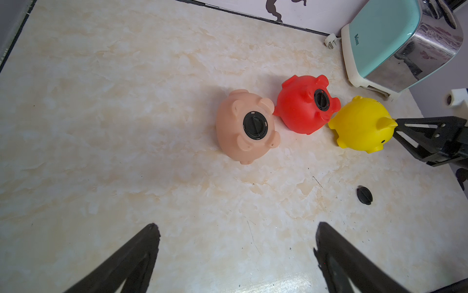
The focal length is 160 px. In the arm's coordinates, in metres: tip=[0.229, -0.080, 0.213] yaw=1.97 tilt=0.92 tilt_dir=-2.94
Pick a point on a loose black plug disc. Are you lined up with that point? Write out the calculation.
Loose black plug disc: pixel (364, 195)
Where the gripper would land, going straight down: (206, 224)
Gap right in the image ≈ 0.361 m
Gap up in the image ≈ 0.052 m
Image right, in the arm's axes = (cos(yaw), sin(yaw)) = (cos(1.97), sin(1.97)) = (-0.389, 0.921)
Image up, in the arm's axes = (-sin(yaw), cos(yaw)) = (-0.921, -0.389)
Move = gap right × image right + gap up × image up = 0.361 × (-0.389, 0.921) + 0.052 × (-0.921, -0.389) = (-0.188, 0.312) m
Goal = tip + move = (0.229, -0.080) + (-0.188, 0.312) = (0.041, 0.232) m
Length of the move = √((-0.188)² + 0.312²) = 0.364 m
Lined up (within 0.02 m)? 0.364 ≥ 0.02, so no
